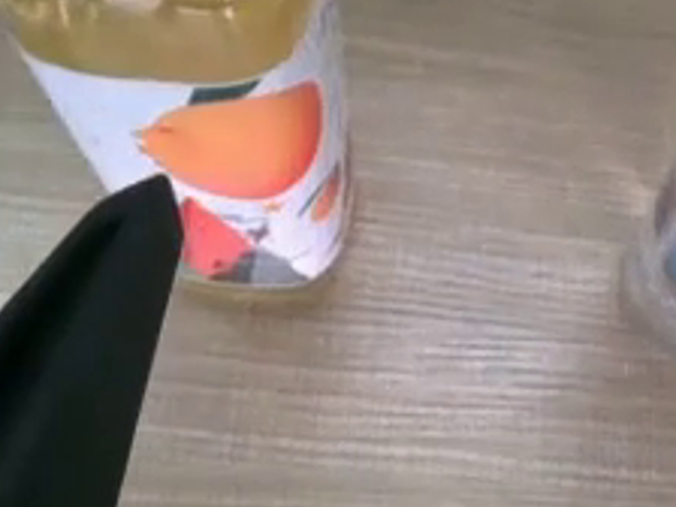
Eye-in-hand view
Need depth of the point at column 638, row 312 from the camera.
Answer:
~11.6 in
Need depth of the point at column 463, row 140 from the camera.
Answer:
~12.9 in
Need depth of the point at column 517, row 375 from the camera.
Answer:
~11.8 in
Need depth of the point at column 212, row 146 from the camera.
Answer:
~8.7 in
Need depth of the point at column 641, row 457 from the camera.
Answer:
~11.2 in
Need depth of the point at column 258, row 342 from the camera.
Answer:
~12.2 in
